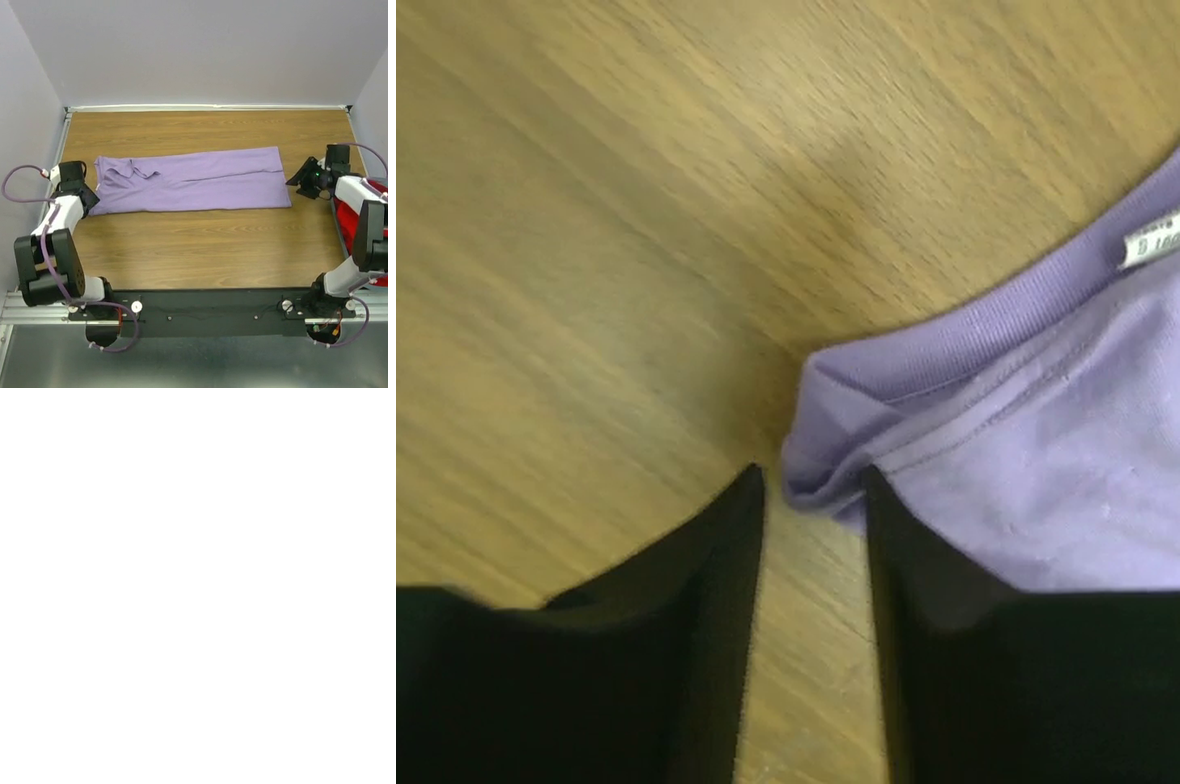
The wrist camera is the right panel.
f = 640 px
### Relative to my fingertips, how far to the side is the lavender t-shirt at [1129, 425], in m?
Right by 0.076 meters

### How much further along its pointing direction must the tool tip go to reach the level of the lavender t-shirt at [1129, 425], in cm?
1.2 centimeters

